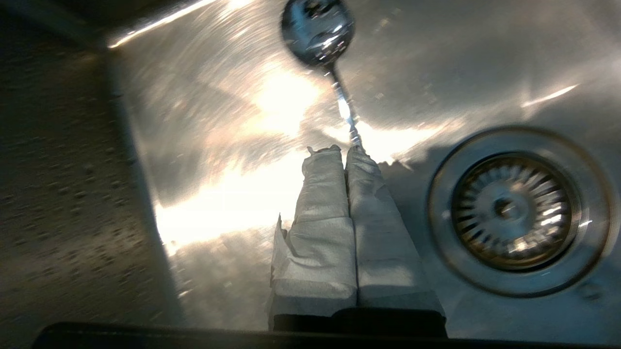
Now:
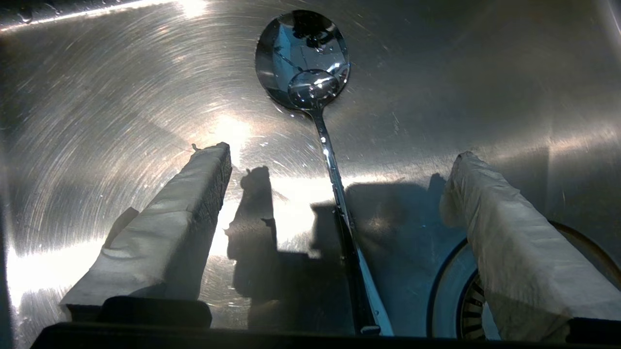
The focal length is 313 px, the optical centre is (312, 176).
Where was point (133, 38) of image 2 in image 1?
[197, 30]
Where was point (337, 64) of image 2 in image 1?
[341, 25]
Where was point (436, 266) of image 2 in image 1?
[433, 169]
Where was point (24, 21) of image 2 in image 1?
[131, 33]
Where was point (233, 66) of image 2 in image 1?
[267, 38]
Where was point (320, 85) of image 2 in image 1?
[329, 44]
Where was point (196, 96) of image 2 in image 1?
[245, 66]
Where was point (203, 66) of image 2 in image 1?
[247, 42]
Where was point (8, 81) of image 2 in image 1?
[129, 75]
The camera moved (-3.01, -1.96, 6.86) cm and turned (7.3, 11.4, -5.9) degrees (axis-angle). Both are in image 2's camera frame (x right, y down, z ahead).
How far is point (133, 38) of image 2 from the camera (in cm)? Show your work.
In image 1: (197, 30)
Lens distortion: small
With the camera's turn undone = (197, 30) rotated by (-7.3, -11.4, 5.9) degrees = (144, 51)
Shift in y = 51 - 38 = 13 px
Pixels from centre = 51 - 176 = -125 px
Depth = (focal length * move down - pixels from centre * move ahead) / shift = (313 * (-1.96) - (-125) * 6.86) / 13 = (-613.48 - (-857.5)) / 13 = 244.02 / 13 = 18.8 cm
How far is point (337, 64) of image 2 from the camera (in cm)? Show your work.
In image 1: (341, 25)
Lens distortion: small
With the camera's turn undone = (341, 25) rotated by (-7.3, -11.4, 5.9) degrees = (291, 72)
Shift in x = 291 - 337 = -46 px
Pixels from centre = 291 - 312 = -21 px
Depth = (focal length * move right - pixels from centre * move ahead) / shift = (313 * (-3.01) - (-21) * 6.86) / (-46) = (-942.13 - (-144.06)) / (-46) = -798.07 / (-46) = 17.3 cm
